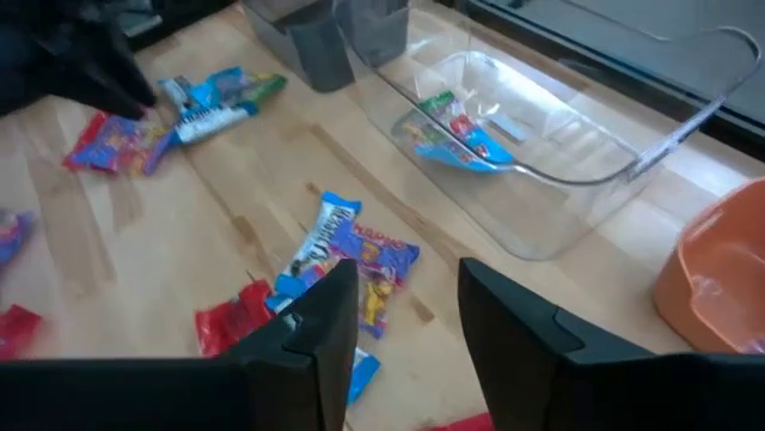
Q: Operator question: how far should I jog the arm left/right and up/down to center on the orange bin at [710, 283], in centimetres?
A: The move is 20.0 cm to the right and 7.4 cm down.
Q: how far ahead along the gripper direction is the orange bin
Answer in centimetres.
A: 12.0 cm more.
